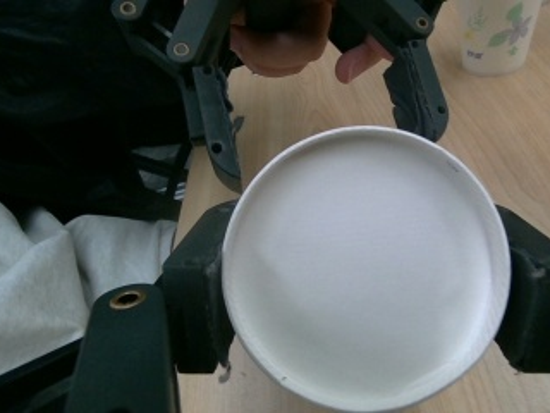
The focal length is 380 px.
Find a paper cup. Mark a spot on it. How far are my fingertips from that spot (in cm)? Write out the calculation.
Where the fingertips would meet: at (353, 228), depth ≈ 11.2 cm
Paper cup: at (366, 253), depth ≈ 7.5 cm
Forward = object depth - fingertip depth = 7.5 - 11.2 = -3.7 cm
Right of the fingertips ≈ 0.0 cm
Down from the fingertips ≈ 0.3 cm
Straight-line distance = √(forward² + right² + down²) = √((-3.7)² + 0.0² + 0.3²) = 3.7 cm
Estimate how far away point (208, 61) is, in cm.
12.8
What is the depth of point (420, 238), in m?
0.075
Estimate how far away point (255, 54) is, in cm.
19.0
